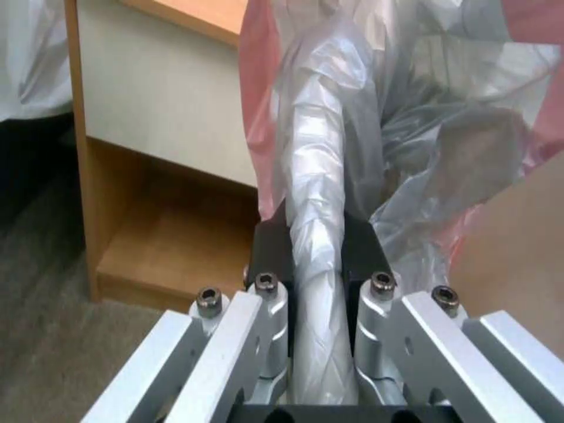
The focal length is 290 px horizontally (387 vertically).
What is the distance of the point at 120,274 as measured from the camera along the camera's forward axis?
0.540 metres

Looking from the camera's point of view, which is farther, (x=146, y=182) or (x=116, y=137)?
(x=146, y=182)

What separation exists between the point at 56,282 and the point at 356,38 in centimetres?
64.2

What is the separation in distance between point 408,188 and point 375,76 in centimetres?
4.6

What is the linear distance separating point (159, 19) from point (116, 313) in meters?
0.415

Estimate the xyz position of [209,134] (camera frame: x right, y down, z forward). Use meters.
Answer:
(-0.102, -0.081, 0.404)

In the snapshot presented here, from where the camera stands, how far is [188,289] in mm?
574

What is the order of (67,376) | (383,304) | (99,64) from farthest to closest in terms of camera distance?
(67,376) → (99,64) → (383,304)

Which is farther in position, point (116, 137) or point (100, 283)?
point (100, 283)

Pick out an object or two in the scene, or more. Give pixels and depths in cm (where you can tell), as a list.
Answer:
- table (158, 106): 38.6 cm
- garbage bag (319, 158)

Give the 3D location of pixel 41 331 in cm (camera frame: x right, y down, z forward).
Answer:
(-40.8, 15.2, 48.3)

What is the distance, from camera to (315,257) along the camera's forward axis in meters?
0.101

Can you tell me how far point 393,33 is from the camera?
0.126 meters

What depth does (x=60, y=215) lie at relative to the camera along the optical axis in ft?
2.091

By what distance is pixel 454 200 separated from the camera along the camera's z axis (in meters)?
0.152

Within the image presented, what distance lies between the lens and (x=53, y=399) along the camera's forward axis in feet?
1.434

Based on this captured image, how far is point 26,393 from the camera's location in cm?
42.8

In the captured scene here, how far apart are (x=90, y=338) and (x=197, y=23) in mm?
445
